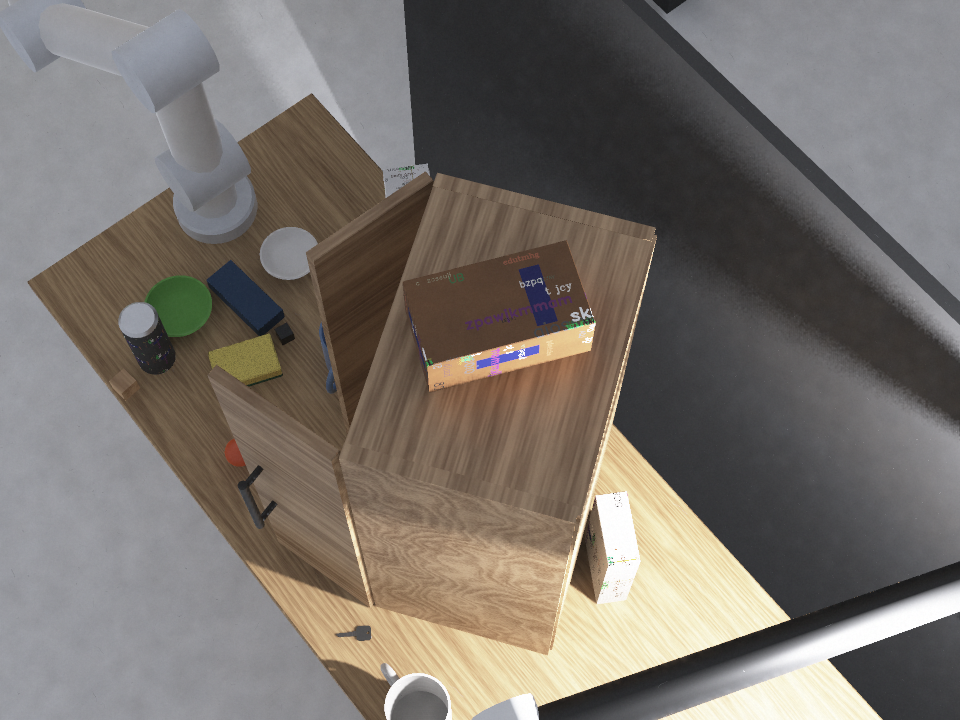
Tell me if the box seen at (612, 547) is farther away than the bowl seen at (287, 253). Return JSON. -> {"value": false}
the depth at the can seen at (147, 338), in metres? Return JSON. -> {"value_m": 1.97}
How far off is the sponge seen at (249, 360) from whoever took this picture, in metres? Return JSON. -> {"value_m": 2.06}
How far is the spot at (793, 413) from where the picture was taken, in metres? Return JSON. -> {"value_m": 2.02}
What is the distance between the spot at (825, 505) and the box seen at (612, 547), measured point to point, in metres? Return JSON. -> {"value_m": 0.48}
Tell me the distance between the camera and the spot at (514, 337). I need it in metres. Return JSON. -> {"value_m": 1.40}
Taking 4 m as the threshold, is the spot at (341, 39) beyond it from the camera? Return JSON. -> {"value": false}
